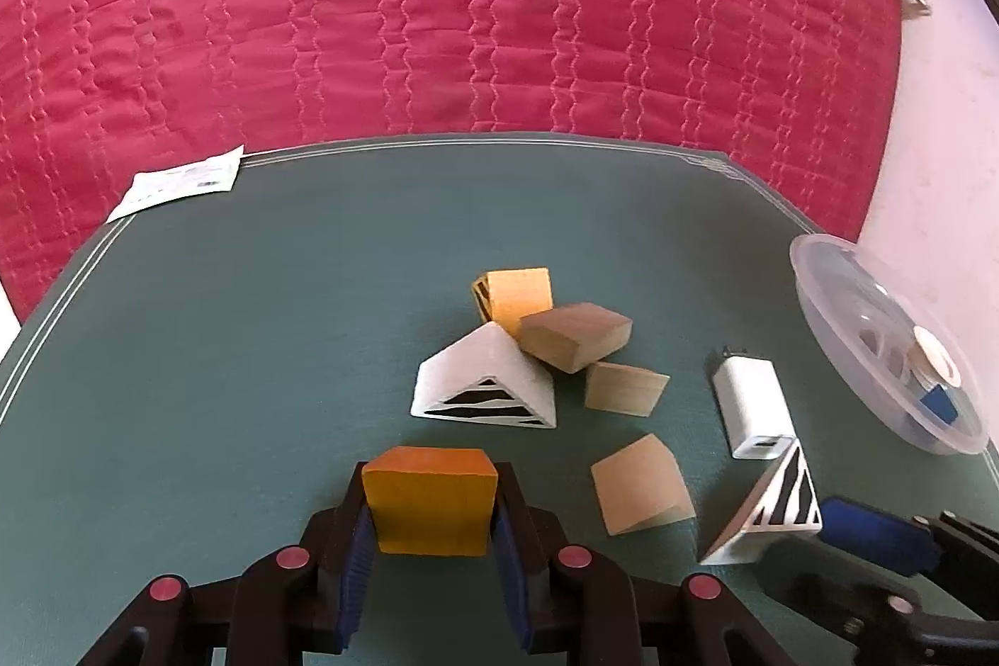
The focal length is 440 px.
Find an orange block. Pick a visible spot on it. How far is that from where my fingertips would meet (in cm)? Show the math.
Where the fingertips would meet: at (436, 473), depth ≈ 13.1 cm
Orange block: at (429, 497), depth ≈ 9.7 cm
Ahead = object depth - fingertip depth = 9.7 - 13.1 = -3.4 cm
Right of the fingertips ≈ -0.2 cm
Down from the fingertips ≈ -0.3 cm
Total distance = √(ahead² + right² + down²) = √((-3.4)² + (-0.2)² + (-0.3)²) = 3.4 cm
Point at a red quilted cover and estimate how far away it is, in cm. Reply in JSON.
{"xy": [519, 27], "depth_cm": 38.9}
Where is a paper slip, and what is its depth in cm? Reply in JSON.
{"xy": [216, 174], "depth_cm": 38.2}
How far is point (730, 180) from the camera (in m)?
0.41
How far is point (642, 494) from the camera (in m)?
0.14
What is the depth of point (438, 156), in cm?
39.7
